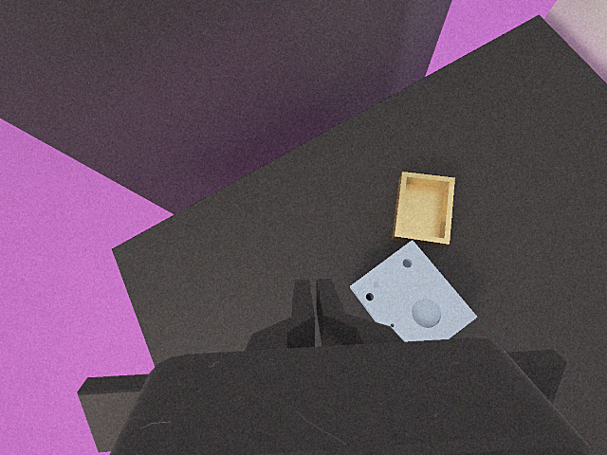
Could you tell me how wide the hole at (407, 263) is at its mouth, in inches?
0.5 inches.
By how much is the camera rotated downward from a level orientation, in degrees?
75°.
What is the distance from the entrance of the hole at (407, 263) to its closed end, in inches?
0.5 inches.
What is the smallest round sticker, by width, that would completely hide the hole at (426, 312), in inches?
1.5 inches.
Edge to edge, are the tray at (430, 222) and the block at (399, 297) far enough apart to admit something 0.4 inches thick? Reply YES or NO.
NO.
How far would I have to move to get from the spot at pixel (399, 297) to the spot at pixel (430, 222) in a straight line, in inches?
5.4 inches.
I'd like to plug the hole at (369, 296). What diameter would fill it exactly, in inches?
0.4 inches.
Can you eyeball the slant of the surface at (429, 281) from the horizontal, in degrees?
0°.
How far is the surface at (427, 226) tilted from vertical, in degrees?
90°.
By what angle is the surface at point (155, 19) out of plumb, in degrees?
0°.
